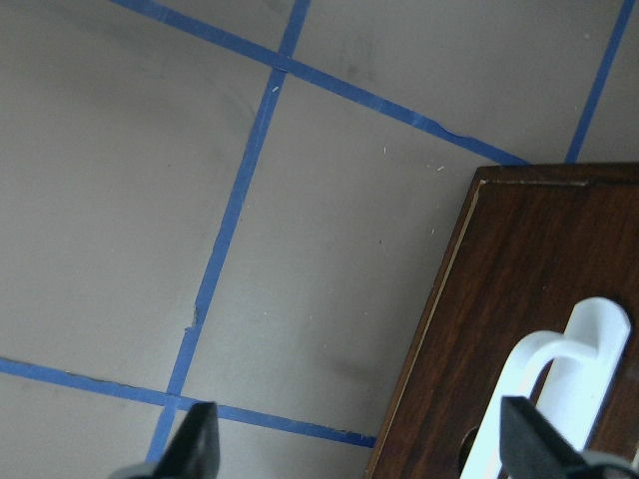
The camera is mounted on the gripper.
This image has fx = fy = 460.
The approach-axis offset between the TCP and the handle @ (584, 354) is 35 mm.
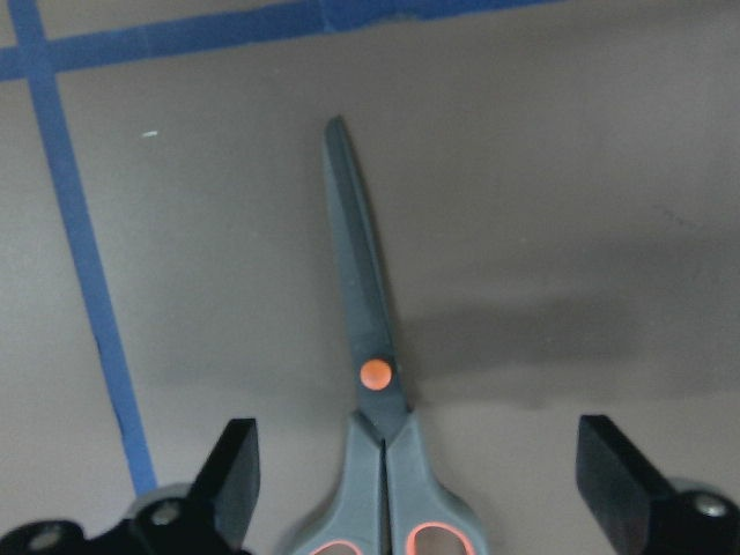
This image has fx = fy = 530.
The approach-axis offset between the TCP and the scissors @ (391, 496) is 20 mm.
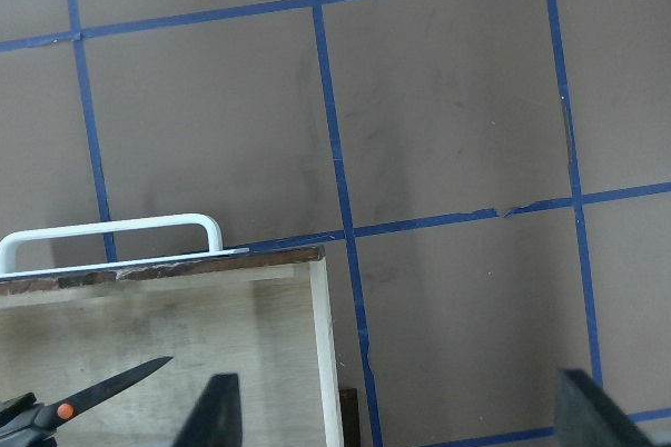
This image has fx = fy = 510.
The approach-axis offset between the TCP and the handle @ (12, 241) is 230 mm.
